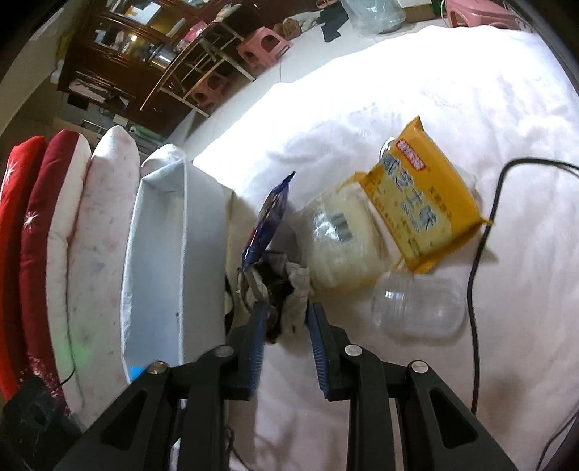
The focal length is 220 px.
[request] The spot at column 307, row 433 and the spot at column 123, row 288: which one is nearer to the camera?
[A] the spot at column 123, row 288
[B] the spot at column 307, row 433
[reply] [B]
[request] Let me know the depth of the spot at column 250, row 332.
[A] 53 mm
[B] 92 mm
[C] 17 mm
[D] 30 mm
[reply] [B]
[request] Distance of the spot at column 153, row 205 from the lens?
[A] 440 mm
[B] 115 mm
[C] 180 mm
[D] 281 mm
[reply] [D]
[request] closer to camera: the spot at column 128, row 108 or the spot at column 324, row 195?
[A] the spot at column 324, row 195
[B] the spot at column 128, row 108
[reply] [A]
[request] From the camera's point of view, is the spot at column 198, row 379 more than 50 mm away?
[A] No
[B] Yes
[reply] [B]
